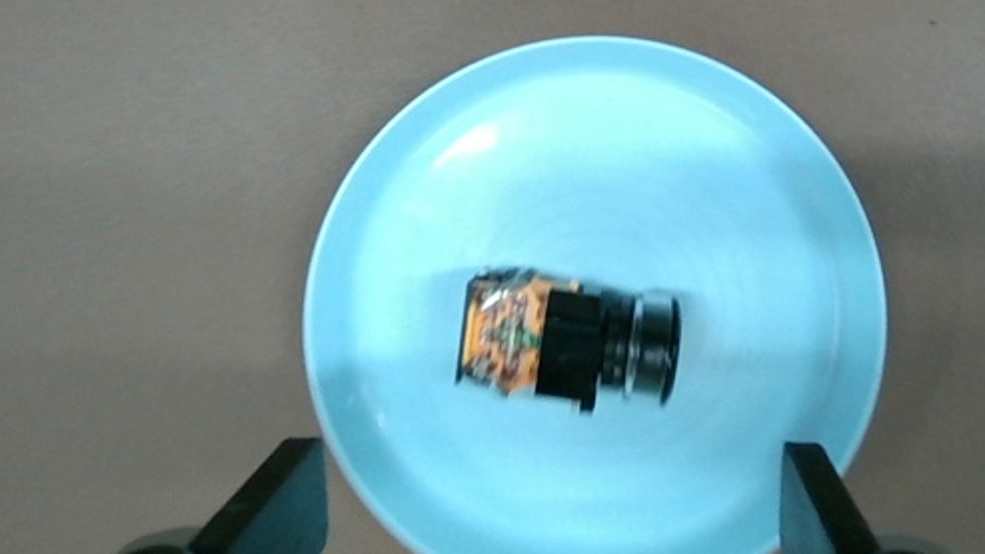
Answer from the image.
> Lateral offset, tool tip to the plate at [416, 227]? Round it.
Maybe 5 cm to the left.
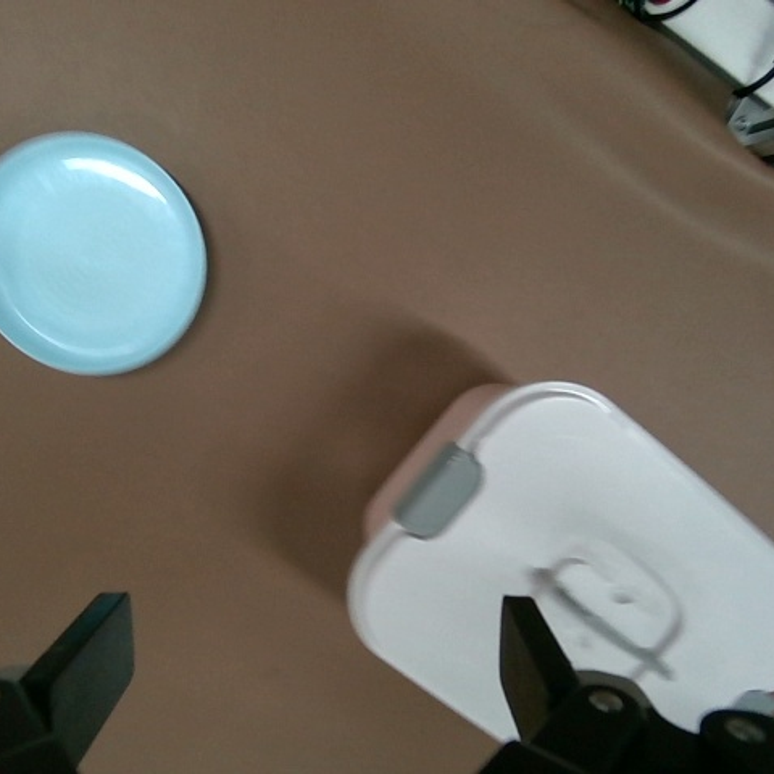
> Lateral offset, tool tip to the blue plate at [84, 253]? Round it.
Maybe 21 cm to the left.
